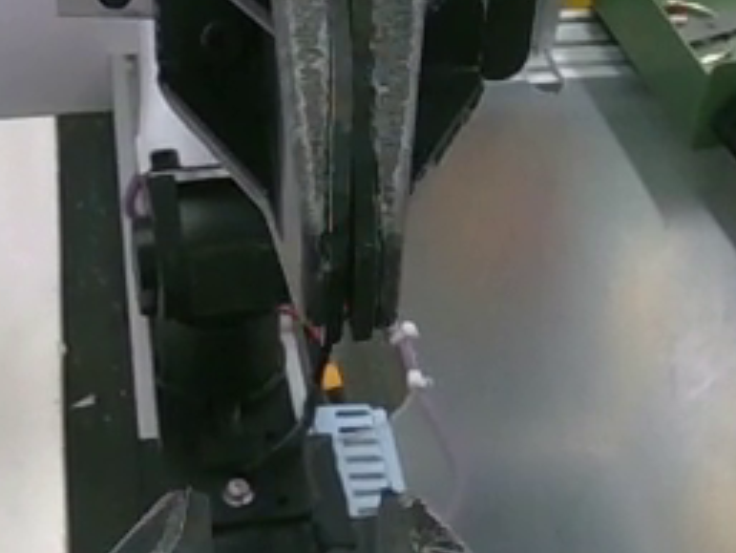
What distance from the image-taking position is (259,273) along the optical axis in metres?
0.565

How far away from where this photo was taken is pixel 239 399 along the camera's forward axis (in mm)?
628

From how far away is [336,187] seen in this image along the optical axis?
0.465 feet

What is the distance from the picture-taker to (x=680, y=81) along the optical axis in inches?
33.73

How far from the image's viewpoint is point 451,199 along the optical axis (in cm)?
79.6

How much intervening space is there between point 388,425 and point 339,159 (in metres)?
0.519

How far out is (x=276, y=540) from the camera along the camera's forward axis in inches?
23.09

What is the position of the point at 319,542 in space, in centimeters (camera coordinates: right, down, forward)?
(-2.4, 12.8, 58.7)

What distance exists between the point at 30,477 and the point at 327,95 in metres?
0.504

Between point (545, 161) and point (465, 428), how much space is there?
0.245 meters

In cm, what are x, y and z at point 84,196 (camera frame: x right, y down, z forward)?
(-17.7, -4.9, 76.8)

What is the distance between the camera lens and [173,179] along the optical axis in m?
0.559

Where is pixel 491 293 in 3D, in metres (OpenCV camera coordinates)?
(0.071, 0.011, 0.734)

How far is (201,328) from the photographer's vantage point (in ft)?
1.978

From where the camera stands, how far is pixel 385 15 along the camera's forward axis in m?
0.144

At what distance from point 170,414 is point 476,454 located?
0.159m
